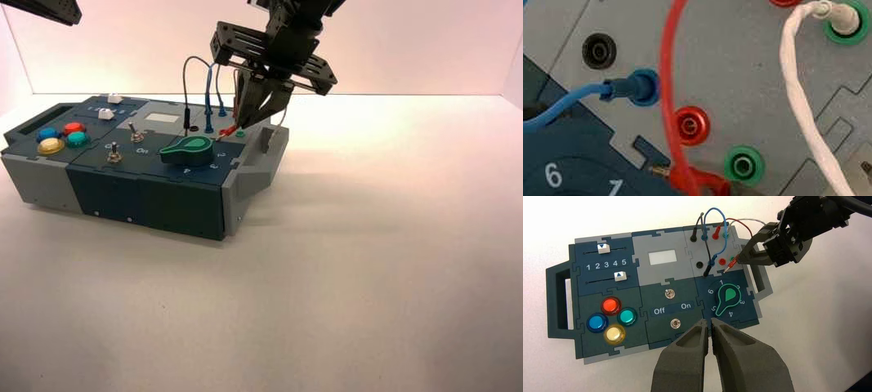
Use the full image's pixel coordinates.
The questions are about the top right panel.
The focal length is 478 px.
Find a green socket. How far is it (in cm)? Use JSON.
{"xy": [741, 165], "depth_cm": 16.3}
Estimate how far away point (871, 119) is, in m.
0.146
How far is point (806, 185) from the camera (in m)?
0.155
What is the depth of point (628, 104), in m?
0.178
